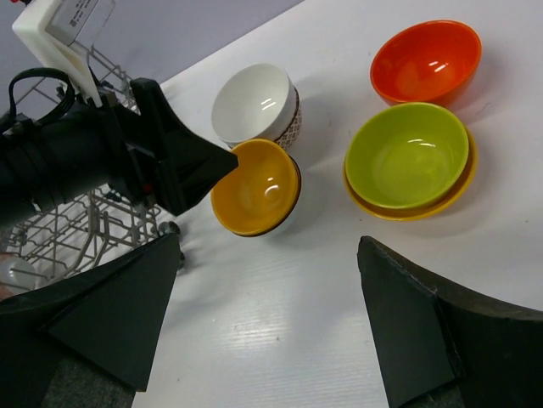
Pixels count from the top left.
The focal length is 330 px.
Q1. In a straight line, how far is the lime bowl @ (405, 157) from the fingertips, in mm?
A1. 264 mm

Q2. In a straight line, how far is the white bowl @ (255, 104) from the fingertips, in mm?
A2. 340 mm

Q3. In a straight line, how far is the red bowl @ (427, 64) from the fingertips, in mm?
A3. 346 mm

